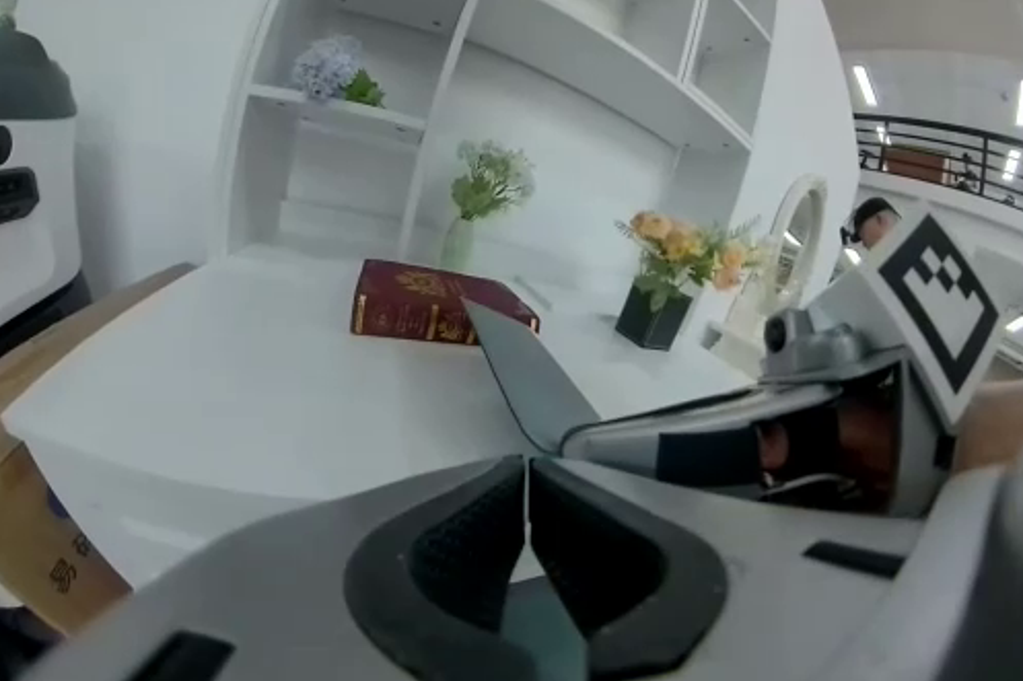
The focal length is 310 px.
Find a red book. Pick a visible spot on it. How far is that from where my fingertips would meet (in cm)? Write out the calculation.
Where the fingertips would meet: at (547, 445), depth ~ 11.0 cm
Red book: at (410, 303), depth ~ 32.2 cm
Ahead = object depth - fingertip depth = 32.2 - 11.0 = 21.2 cm
Right of the fingertips ~ -13.2 cm
Down from the fingertips ~ -5.3 cm
Total distance = sqrt(ahead**2 + right**2 + down**2) = sqrt(21.2**2 + (-13.2)**2 + (-5.3)**2) = 25.5 cm
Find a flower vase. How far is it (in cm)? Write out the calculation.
Location: (647, 328)
Edge pixels: (626, 304), (679, 327)
Apparent size = sqrt((679 - 626)**2 + (327 - 304)**2) = 58 px
Actual size ~ 11.3 cm
Depth = focal length * actual size / apparent size = 310 * 11.3 / 58 = 60.4 cm
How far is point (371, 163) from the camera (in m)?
0.58
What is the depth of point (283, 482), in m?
0.14
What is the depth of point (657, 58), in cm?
53.9
